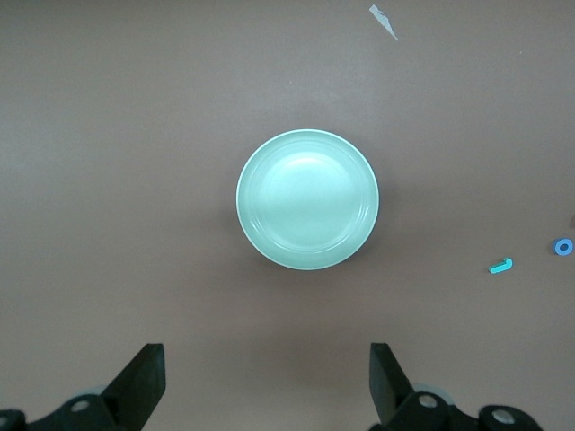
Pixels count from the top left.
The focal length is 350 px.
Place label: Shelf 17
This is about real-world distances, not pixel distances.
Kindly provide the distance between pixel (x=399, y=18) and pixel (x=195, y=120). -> 30.7 centimetres.
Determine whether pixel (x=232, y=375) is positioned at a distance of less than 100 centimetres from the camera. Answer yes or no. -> Yes.
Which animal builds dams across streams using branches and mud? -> Beavers build dams out of branches and mud.
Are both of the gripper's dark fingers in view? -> Yes, two dark fingers show along the bottom edge.
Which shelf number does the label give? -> Shelf 17
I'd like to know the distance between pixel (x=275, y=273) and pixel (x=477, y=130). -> 35.2 centimetres.
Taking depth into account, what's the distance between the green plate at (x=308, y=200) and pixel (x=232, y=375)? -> 32.1 centimetres.
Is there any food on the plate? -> No, it's empty.
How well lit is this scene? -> The lighting is soft and fairly dim, but everything is still easy to see.
